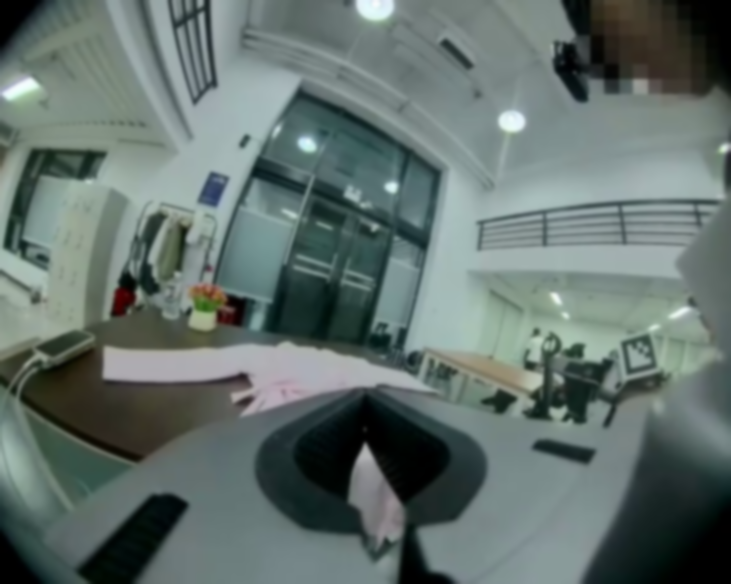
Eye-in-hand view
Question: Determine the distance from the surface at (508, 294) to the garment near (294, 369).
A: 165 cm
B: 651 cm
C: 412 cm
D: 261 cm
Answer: B

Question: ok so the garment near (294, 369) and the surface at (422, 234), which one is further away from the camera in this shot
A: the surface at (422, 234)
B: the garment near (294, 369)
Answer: A

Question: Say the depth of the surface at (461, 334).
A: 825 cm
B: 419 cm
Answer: B

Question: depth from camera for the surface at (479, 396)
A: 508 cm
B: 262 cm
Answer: B

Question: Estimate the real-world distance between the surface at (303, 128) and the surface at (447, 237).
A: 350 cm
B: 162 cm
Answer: A

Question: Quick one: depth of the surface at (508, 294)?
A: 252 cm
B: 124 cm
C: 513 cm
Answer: C

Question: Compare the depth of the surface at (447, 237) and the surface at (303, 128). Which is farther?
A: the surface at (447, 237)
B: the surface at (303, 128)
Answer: A

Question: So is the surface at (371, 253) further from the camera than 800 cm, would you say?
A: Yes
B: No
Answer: B

